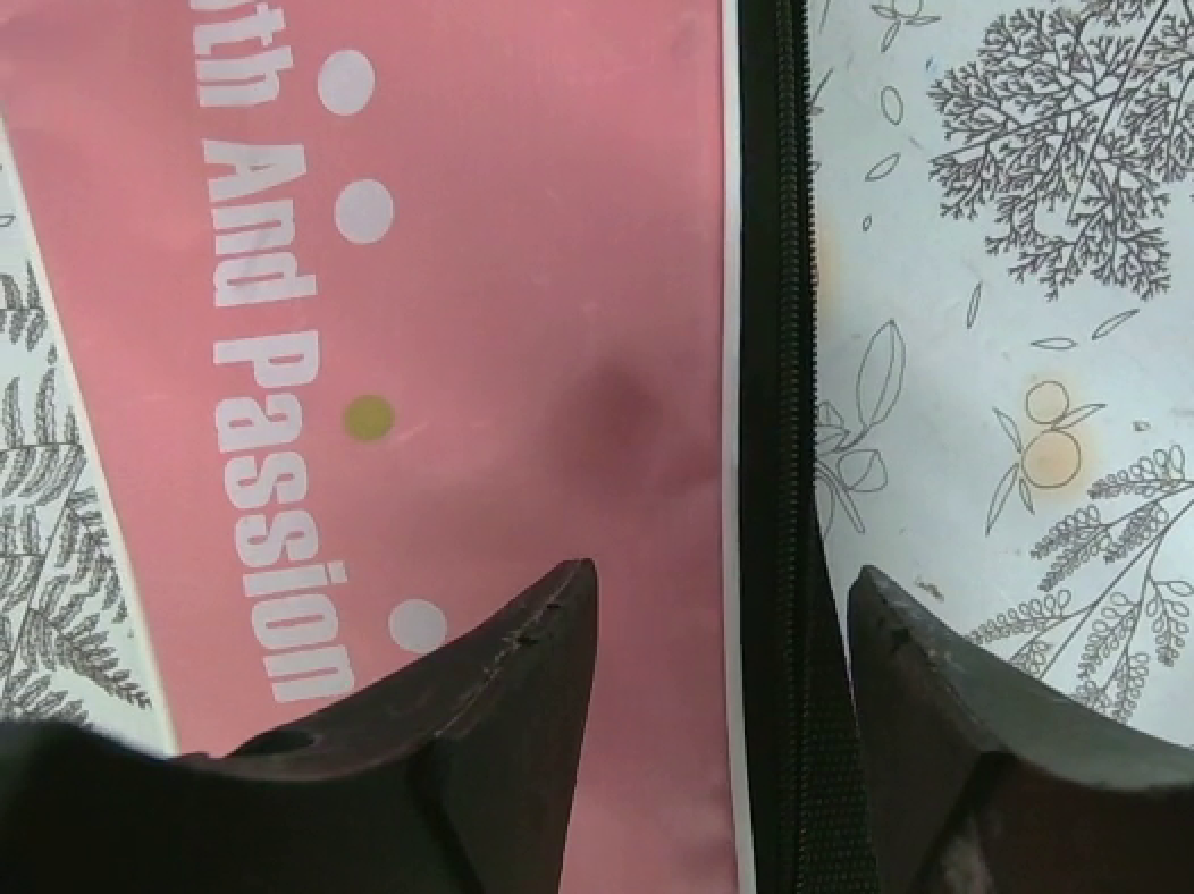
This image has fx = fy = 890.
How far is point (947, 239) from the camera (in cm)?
17.1
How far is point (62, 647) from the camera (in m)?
0.183
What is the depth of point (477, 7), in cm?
15.8
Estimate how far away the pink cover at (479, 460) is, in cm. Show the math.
Real size ≈ 11.2 cm
Endpoints: (102, 467), (720, 456)
Size in pixels = √((720 - 102)² + (467 - 456)²) = 618 px
Distance = focal length · real size / size in pixels = 890 · 11.2 / 618 = 16.1 cm
